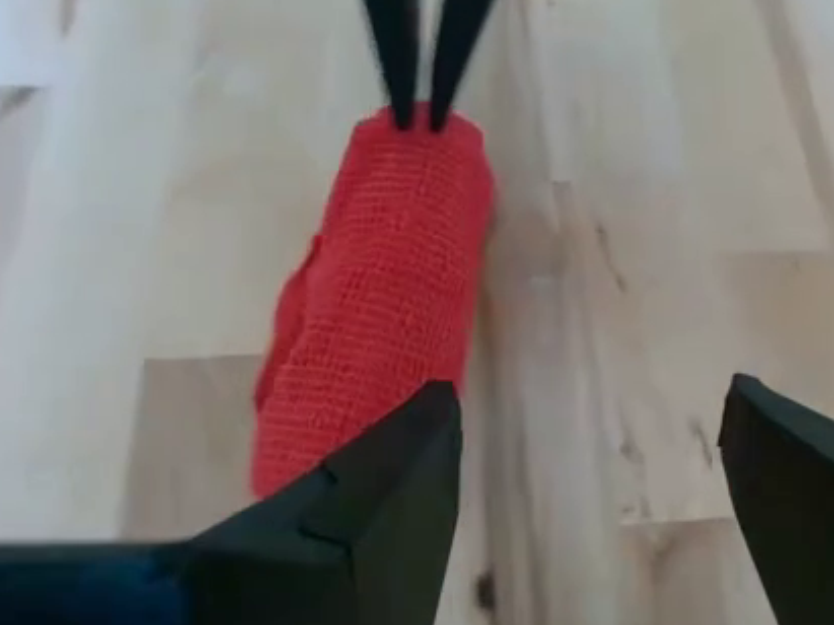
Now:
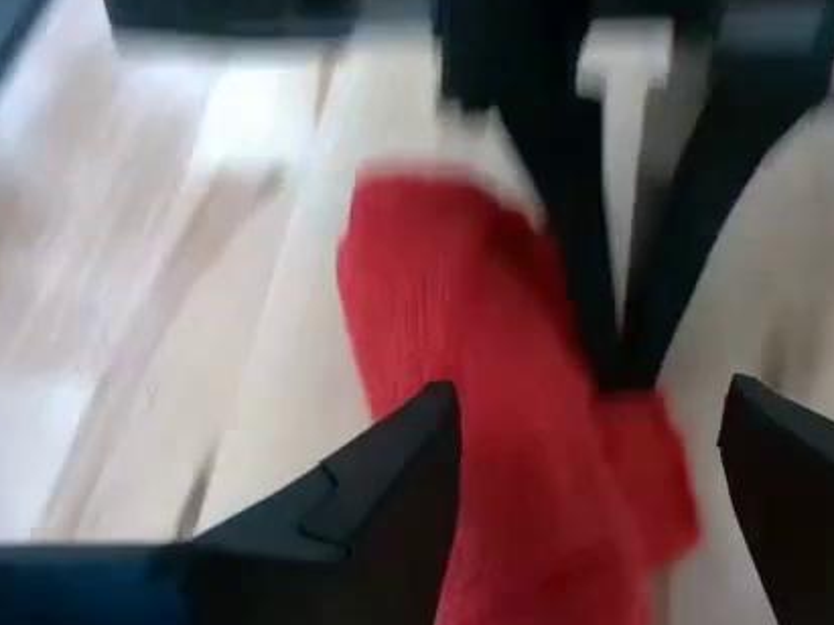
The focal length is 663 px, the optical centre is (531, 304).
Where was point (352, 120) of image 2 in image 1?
[101, 41]
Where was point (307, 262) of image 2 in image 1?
[66, 167]
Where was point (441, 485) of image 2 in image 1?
on the gripper
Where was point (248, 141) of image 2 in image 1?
out of view
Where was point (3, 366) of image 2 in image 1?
out of view
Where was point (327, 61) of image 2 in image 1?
out of view
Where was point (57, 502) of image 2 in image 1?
out of view
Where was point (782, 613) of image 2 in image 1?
on the gripper
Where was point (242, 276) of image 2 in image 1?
out of view
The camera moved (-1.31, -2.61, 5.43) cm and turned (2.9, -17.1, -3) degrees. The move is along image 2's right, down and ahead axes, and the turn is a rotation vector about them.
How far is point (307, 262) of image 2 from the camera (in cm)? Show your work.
Match in image 1: (66, 167)
Lens distortion: small
Corrected for the turn = (66, 167) rotated by (-2.9, 17.1, 3) degrees = (324, 202)
Shift in y = 202 - 262 = -60 px
Pixels from centre = 202 - 304 = -102 px
Depth = (focal length · move down - pixels from centre · move ahead) / shift = (663 · (-2.61) - (-102) · 5.43) / (-60) = (-1730.43 - (-553.86)) / (-60) = -1176.57 / (-60) = 19.6 cm
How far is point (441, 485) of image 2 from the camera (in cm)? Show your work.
Match in image 1: it moves with the camera, so can't triangulate
Depth by eye ≈ 8.7 cm
